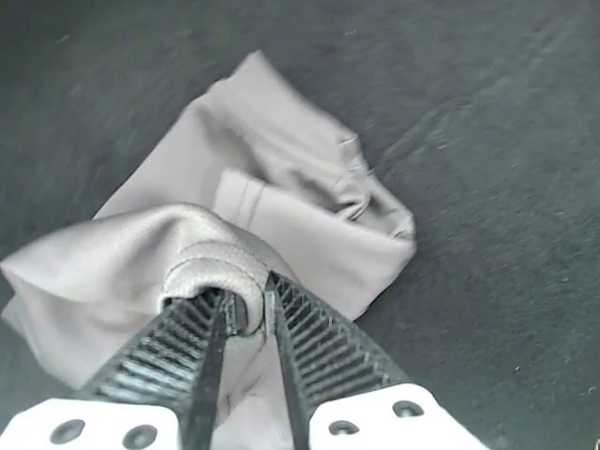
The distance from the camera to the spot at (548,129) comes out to 19.3 cm.
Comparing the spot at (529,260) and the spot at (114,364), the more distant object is the spot at (529,260).
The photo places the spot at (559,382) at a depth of 20.3 cm.
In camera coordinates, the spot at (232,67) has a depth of 19.8 cm.
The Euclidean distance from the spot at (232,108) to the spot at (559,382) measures 19.9 cm.
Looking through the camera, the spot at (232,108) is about 18.5 cm away.
